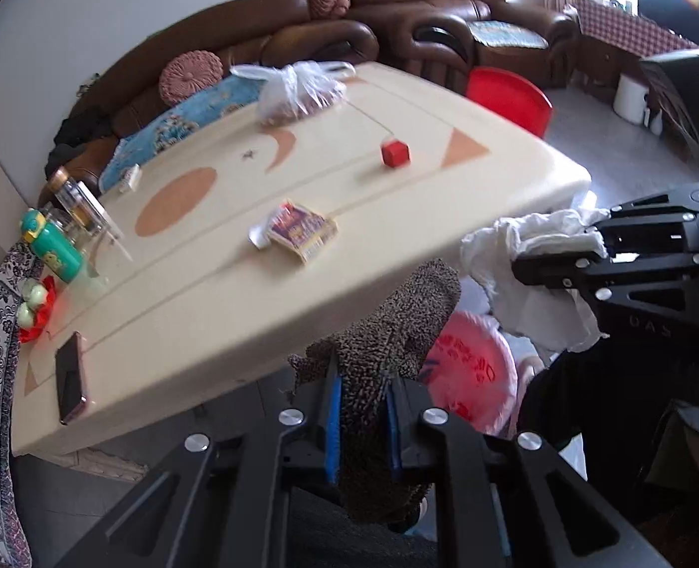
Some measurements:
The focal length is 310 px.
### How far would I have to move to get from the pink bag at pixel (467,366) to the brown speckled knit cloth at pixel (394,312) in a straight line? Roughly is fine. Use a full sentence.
The estimated distance from the brown speckled knit cloth at pixel (394,312) to the pink bag at pixel (467,366) is 47 centimeters.

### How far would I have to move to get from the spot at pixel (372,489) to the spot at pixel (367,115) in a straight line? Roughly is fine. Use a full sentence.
The estimated distance from the spot at pixel (367,115) to the spot at pixel (372,489) is 61 centimeters.

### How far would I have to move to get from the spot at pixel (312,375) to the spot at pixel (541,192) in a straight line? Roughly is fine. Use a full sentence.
The estimated distance from the spot at pixel (541,192) to the spot at pixel (312,375) is 38 centimeters.

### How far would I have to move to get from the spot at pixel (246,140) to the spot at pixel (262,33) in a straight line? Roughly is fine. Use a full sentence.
The estimated distance from the spot at pixel (262,33) to the spot at pixel (246,140) is 132 centimeters.

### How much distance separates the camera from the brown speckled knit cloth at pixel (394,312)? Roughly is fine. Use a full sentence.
Looking through the camera, the brown speckled knit cloth at pixel (394,312) is about 14 centimeters away.

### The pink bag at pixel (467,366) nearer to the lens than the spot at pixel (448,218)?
No.

